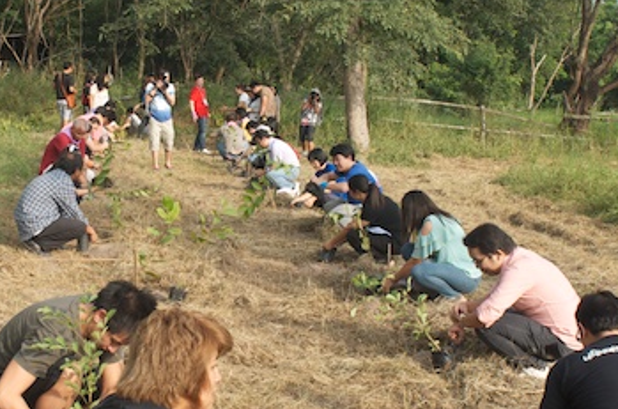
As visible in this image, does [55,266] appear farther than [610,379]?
Yes

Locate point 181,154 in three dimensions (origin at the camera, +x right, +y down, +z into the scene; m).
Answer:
(-2.15, -0.84, 14.72)

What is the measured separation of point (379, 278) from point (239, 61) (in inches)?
775

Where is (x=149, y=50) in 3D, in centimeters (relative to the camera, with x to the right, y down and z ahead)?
(-448, -434, 2453)

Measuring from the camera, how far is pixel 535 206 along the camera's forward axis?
35.2 feet

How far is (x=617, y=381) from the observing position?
11.2 ft

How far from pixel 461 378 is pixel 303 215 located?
4.75 meters

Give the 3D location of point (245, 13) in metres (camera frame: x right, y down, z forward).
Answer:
(-1.46, -4.36, 20.13)

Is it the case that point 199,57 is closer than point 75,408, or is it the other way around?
point 75,408

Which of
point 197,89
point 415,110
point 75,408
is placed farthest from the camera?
point 415,110

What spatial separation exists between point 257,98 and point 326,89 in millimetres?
9904

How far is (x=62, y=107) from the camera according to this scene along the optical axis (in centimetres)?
1439

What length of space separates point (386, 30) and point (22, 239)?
9.60 metres

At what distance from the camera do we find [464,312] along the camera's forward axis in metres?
5.06

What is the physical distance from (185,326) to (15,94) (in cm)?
1748

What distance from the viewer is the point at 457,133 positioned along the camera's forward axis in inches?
687

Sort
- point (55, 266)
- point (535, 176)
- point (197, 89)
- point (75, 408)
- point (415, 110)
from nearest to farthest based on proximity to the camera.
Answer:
point (75, 408), point (55, 266), point (535, 176), point (197, 89), point (415, 110)

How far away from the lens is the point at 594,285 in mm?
7190

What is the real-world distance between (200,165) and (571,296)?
30.1ft

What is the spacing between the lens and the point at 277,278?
23.0 feet

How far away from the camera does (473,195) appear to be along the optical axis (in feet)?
37.4

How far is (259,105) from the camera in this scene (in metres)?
15.5
